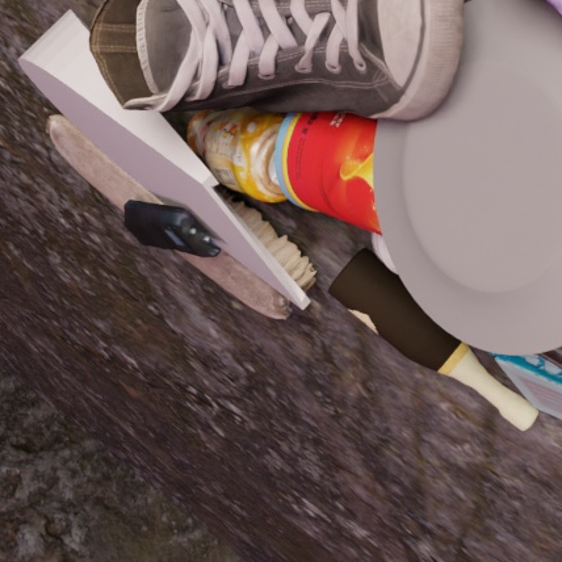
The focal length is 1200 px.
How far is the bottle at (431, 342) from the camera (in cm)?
91.8
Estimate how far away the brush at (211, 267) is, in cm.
103.9
